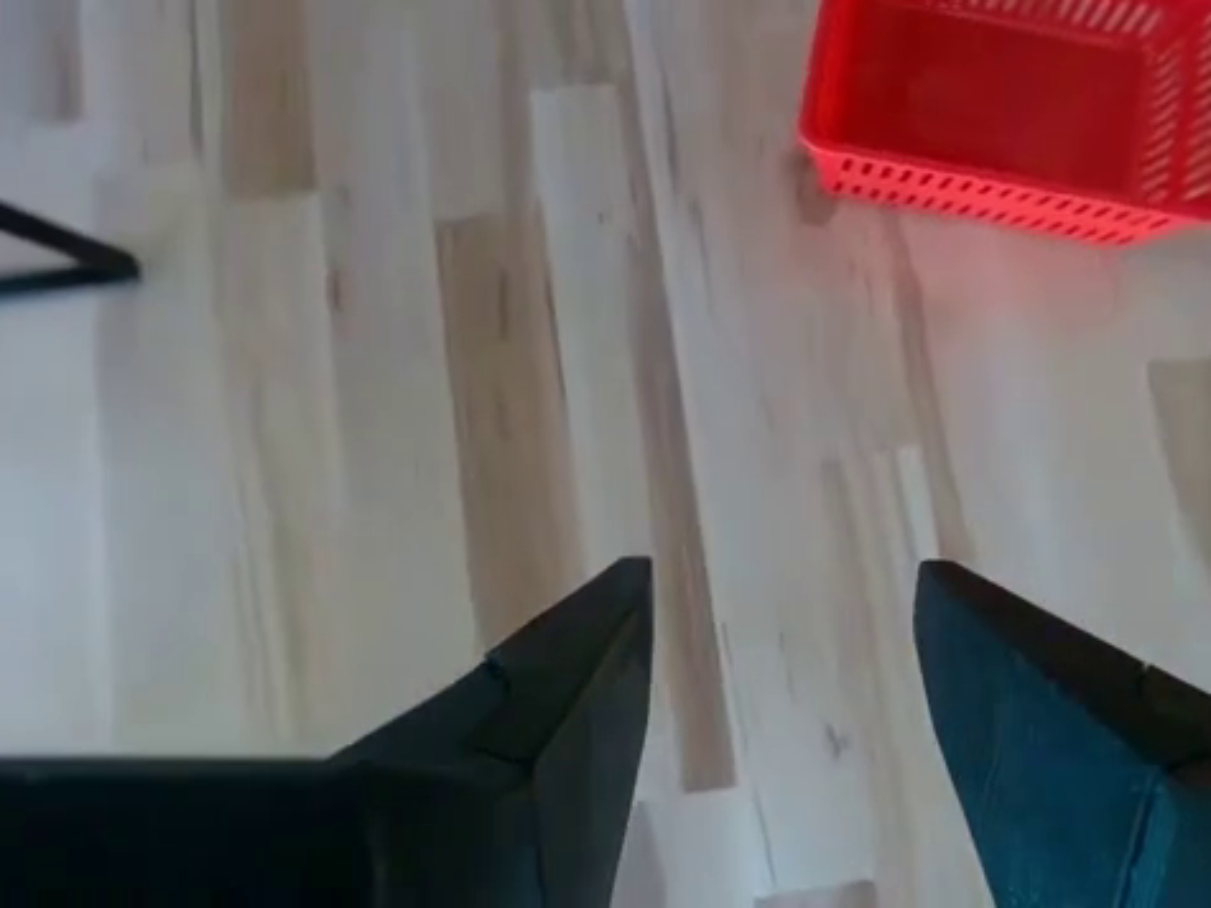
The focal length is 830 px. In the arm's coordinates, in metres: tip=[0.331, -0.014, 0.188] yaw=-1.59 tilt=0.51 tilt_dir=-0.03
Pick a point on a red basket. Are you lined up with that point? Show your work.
Red basket: pixel (1033, 108)
Spot straight below the gripper: (751, 596)
Offset right in the image ≈ 0.117 m
Offset up in the image ≈ 0.195 m
Image right, in the arm's axes = (cos(yaw), sin(yaw)) = (cos(-1.59), sin(-1.59)) = (-0.019, -1.000)
Image up, in the arm's axes = (-sin(yaw), cos(yaw)) = (1.000, -0.019)
Move = offset right × image right + offset up × image up = 0.117 × (-0.019, -1.000) + 0.195 × (1.000, -0.019) = (0.193, -0.121) m
New position = tip + move = (0.331, -0.014) + (0.193, -0.121) = (0.524, -0.135) m
Distance to move = √(0.193² + (-0.121)²) = 0.228 m
Lined up (within 0.02 m)? 0.228 ≥ 0.02, so no
